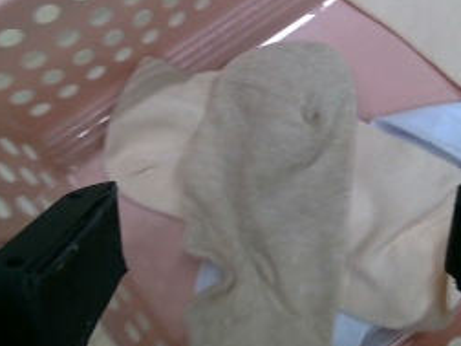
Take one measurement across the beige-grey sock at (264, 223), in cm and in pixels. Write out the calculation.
True size ≈ 7.5 cm
Edge pixels: (185, 223), (346, 223)
Apparent size = 346 - 185 = 161 px
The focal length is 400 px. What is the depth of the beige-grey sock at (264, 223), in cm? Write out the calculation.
Depth = focal length * true size / apparent size = 400 * 7.5 / 161 = 18.6 cm
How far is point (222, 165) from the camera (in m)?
0.187
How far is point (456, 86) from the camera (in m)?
0.210
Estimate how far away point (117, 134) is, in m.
0.191
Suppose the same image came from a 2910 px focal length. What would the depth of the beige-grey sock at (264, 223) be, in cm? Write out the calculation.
Depth = focal length * true size / apparent size = 2910 * 7.5 / 161 = 135.6 cm
